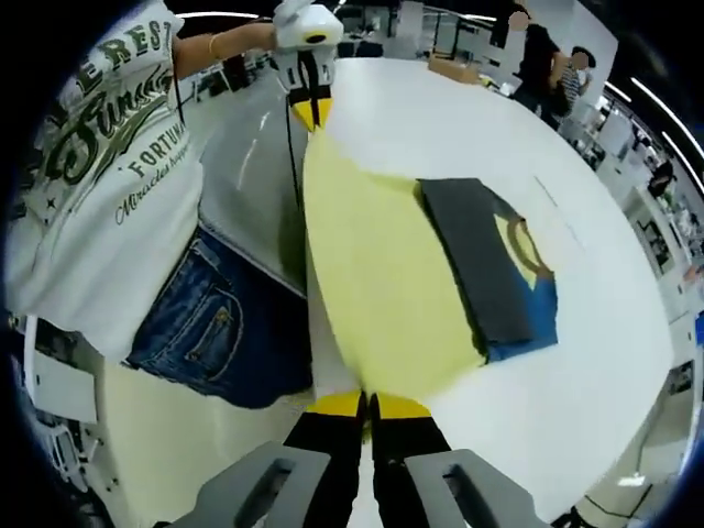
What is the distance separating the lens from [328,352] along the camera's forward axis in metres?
0.262

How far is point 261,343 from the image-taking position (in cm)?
26.5

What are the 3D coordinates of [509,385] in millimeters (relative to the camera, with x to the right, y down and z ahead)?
(190, 133, 241)

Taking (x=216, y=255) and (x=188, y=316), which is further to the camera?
(x=216, y=255)

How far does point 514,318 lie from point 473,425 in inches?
5.96

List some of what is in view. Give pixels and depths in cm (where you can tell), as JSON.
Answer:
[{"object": "table", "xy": [595, 363]}, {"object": "yellow sheet", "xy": [373, 286]}, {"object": "garment", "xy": [488, 275], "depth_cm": 30.1}, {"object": "person", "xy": [122, 187]}]

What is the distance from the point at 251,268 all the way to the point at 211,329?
0.265 ft

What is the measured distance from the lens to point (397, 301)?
26.7 centimetres

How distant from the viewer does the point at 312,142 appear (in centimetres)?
23.7

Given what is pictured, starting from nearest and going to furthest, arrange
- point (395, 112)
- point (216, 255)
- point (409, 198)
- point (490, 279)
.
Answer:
point (216, 255) → point (490, 279) → point (409, 198) → point (395, 112)

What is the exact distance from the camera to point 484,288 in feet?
0.955

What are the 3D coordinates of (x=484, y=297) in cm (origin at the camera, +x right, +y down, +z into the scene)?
(16.2, 1.8, 28.5)

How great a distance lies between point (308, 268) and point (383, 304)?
118mm

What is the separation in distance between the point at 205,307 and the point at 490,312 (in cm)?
32.3

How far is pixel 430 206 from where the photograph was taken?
1.148 feet

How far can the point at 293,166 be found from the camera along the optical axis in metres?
0.407

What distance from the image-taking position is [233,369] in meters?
0.227

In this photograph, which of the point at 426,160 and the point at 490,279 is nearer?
the point at 490,279
